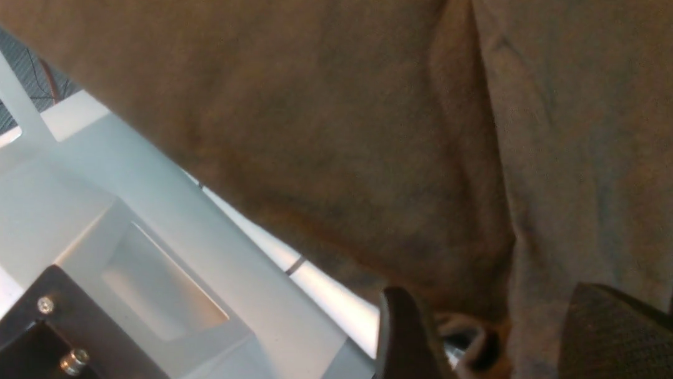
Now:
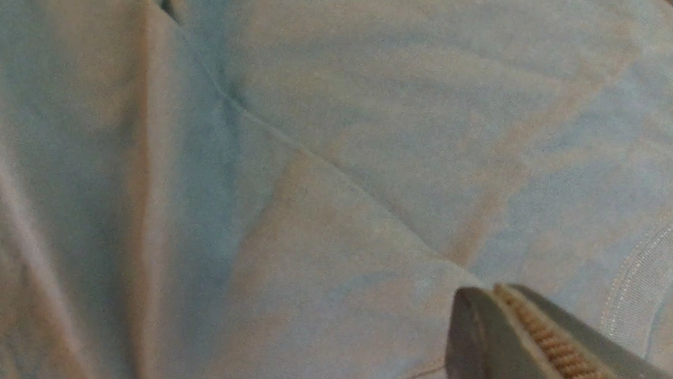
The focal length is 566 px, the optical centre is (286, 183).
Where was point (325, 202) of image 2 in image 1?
out of view
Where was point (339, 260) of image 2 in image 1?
out of view
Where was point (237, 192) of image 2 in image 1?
out of view
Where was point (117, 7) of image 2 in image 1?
out of view
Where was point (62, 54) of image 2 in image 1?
out of view
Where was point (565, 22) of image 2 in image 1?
out of view
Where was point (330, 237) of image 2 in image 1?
out of view
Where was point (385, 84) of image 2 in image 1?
out of view
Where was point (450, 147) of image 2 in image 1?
out of view
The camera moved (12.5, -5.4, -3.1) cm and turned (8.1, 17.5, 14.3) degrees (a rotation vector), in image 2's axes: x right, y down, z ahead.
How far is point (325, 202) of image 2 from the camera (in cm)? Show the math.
Same point in image 1: out of view, so can't triangulate
Depth by eye ≈ 25.3 cm
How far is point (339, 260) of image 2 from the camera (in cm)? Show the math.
Same point in image 1: out of view, so can't triangulate
Depth by eye ≈ 25.5 cm
